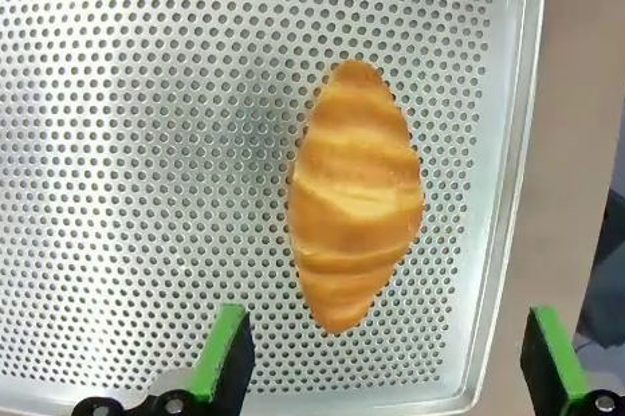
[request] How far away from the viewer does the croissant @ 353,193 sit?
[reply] ~8.7 in
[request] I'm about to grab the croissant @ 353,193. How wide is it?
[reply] ~2.6 in
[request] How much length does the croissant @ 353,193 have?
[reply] ~5.5 in
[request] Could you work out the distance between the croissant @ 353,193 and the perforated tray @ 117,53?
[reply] ~5.7 in
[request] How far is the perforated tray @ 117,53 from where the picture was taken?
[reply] ~8.7 in
